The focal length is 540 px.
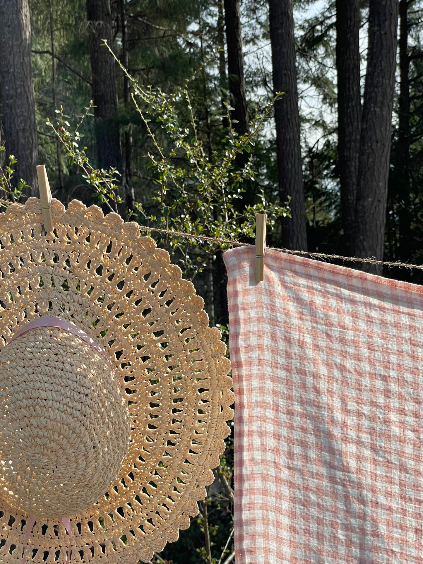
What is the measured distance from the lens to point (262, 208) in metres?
2.41

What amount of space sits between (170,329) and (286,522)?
0.42 m

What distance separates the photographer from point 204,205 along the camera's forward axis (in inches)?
88.4

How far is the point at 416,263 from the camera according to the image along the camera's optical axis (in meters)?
4.27

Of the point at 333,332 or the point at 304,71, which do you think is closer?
the point at 333,332

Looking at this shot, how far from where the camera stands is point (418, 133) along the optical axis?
4.47 metres

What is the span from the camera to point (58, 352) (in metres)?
0.98

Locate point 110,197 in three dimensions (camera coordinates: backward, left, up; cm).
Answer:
(-194, 36, 30)

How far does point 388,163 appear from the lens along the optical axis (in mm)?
3037

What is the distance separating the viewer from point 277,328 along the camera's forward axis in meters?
1.06

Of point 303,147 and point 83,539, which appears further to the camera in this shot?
point 303,147

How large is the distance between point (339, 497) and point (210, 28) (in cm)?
443

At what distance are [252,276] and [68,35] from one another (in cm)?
421

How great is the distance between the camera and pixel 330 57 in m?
4.87

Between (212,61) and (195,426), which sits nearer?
(195,426)

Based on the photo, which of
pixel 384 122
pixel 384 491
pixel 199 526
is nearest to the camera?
pixel 384 491

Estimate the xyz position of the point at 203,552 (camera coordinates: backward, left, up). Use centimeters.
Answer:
(-244, 4, -122)

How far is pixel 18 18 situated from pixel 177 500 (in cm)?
231

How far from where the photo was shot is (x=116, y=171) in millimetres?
1934

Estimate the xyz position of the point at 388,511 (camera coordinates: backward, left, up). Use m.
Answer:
(-0.97, -0.32, -0.41)

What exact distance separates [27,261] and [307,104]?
14.1 feet

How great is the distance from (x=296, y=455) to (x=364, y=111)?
245 cm

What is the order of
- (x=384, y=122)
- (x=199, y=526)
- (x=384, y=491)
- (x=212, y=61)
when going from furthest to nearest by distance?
1. (x=212, y=61)
2. (x=199, y=526)
3. (x=384, y=122)
4. (x=384, y=491)
